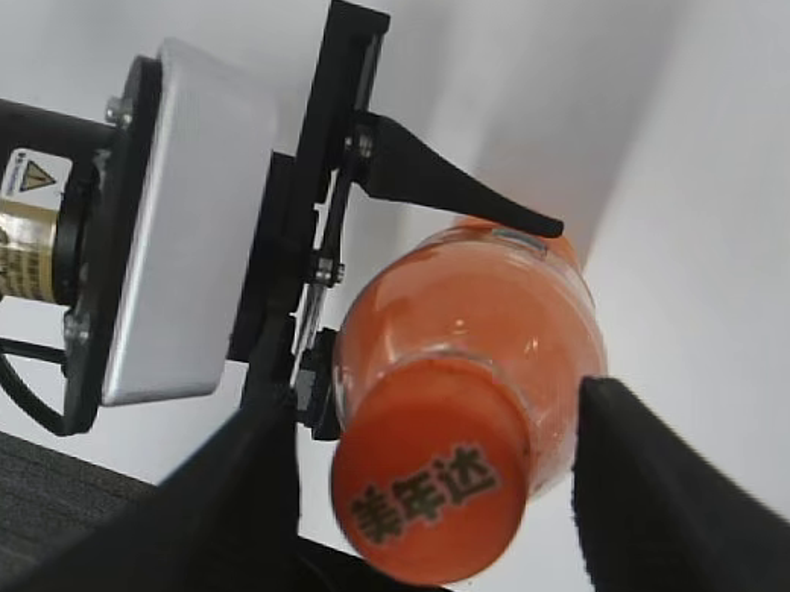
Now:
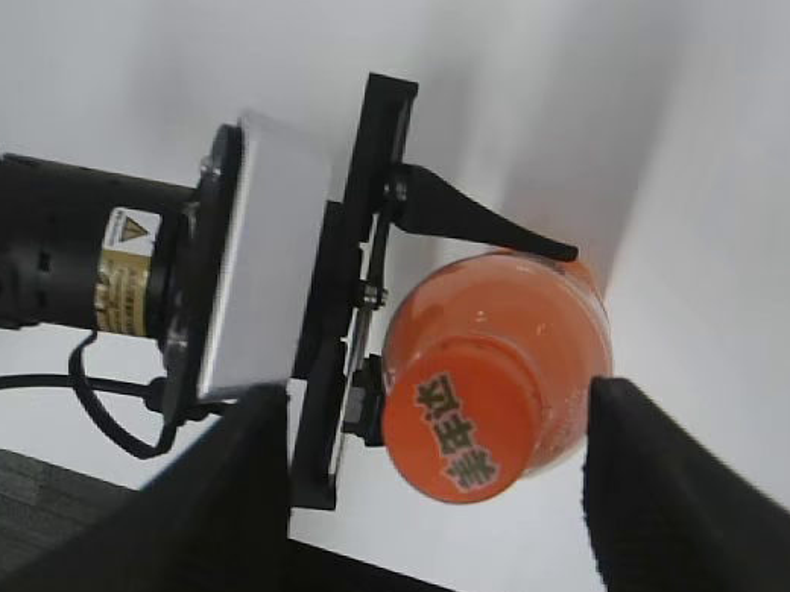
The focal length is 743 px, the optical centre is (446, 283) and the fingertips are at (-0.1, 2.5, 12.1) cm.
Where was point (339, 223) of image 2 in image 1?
[289, 181]
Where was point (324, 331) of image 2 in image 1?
[269, 308]
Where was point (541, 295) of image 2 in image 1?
[530, 296]
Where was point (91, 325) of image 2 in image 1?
out of view
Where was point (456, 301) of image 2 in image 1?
[429, 297]
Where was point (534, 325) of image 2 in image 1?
[522, 342]
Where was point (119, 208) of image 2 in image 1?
[20, 150]
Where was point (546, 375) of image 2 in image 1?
[538, 412]
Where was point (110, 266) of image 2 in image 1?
[9, 220]
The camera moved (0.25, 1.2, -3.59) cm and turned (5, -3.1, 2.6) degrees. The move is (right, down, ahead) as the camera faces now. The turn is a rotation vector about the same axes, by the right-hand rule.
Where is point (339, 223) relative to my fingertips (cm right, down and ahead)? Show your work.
Same point in image 1: (289, 181)
Lens distortion: small
Without the rotation = (289, 181) rotated by (-5, 3.1, -2.6) degrees = (329, 253)
Shift in y = 253 - 223 = 30 px
Pixels from centre = 253 - 283 = -30 px
Depth = (focal length · move down - pixels from centre · move ahead) / shift = (743 · 1.2 - (-30) · (-3.59)) / 30 = (891.6 - 107.7) / 30 = 783.9 / 30 = 26.1 cm
Right of the camera = (x - centre x) · depth / focal length = (339 - 446) · 26.1 / 743 = -3.8 cm
Down from the camera = (y - centre y) · depth / focal length = (223 - 283) · 26.1 / 743 = -2.1 cm
Offset = (right, down, depth) - fingertips = (-3.8, -2.1, 26.1) - (-0.1, 2.5, 12.1) = (-3.7, -4.6, 14.0) cm
Between the fingers? no
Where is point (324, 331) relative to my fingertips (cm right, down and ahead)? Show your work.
Same point in image 1: (269, 308)
Lens distortion: small
Without the rotation = (269, 308) rotated by (-5, 3.1, -2.6) degrees = (313, 380)
Shift in y = 380 - 331 = 49 px
Pixels from centre = 380 - 283 = 97 px
Depth = (focal length · move down - pixels from centre · move ahead) / shift = (743 · 1.2 - 97 · (-3.59)) / 49 = (891.6 - (-348.23)) / 49 = 1239.83 / 49 = 25.3 cm
Right of the camera = (x - centre x) · depth / focal length = (324 - 446) · 25.3 / 743 = -4.2 cm
Down from the camera = (y - centre y) · depth / focal length = (331 - 283) · 25.3 / 743 = 1.6 cm
Offset = (right, down, depth) - fingertips = (-4.2, 1.6, 25.3) - (-0.1, 2.5, 12.1) = (-4.1, -0.9, 13.2) cm
Between the fingers? no
